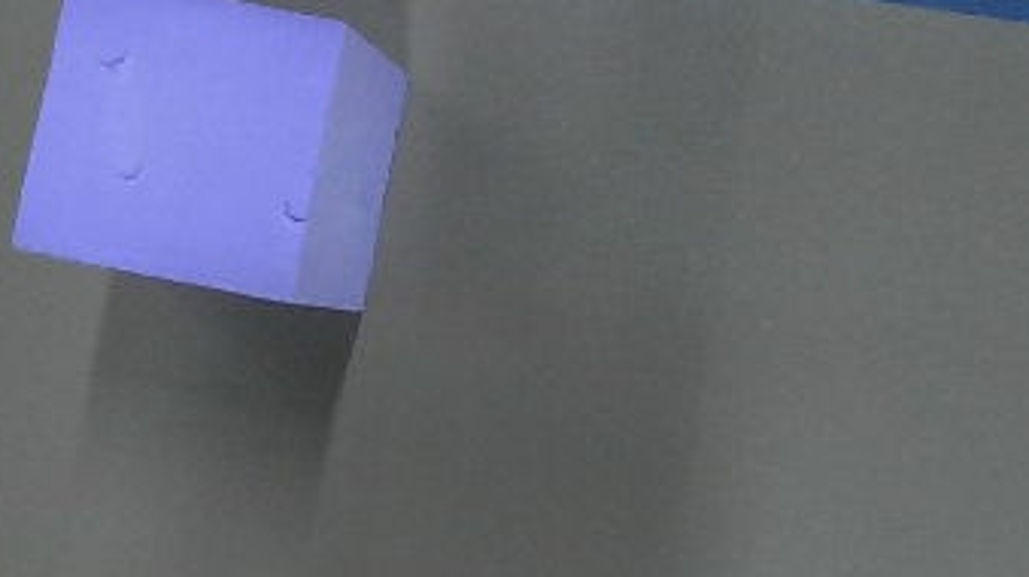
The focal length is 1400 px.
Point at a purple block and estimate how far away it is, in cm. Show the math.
Position in the image: (213, 138)
Edges: (42, 108), (387, 177)
Span in pixels = √((387 − 42)² + (177 − 108)²) = 352 px
True span ≈ 7.9 cm
Distance from the camera = focal length × true span / span in pixels = 1400 × 7.9 / 352 = 31.4 cm
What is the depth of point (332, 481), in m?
0.35
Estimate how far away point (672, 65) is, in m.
0.35
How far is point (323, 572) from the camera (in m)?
0.35
